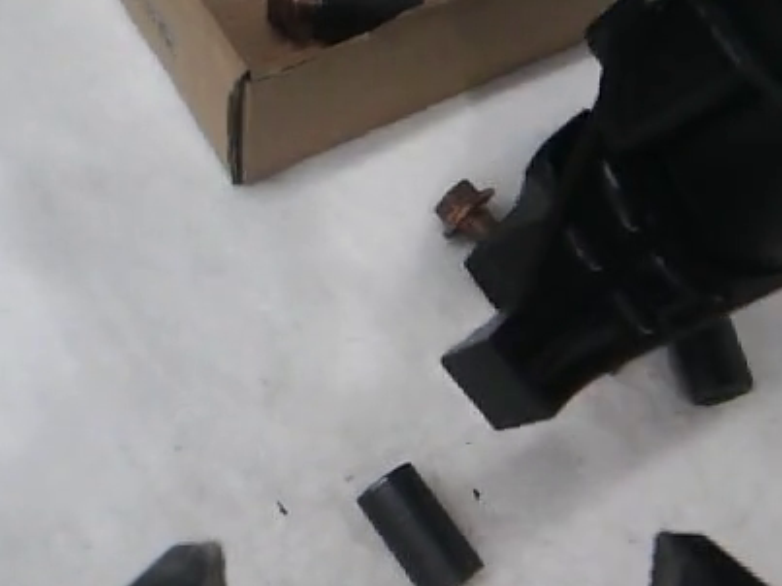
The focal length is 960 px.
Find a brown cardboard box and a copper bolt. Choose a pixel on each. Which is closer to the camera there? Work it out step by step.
Brown cardboard box: pixel (274, 103), depth ≈ 25.1 cm
Copper bolt: pixel (462, 210), depth ≈ 28.0 cm
Comparison: 25.1 < 28.0
Closer to the camera: brown cardboard box
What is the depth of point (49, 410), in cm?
24.7
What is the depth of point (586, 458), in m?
0.269
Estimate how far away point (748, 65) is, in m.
0.149
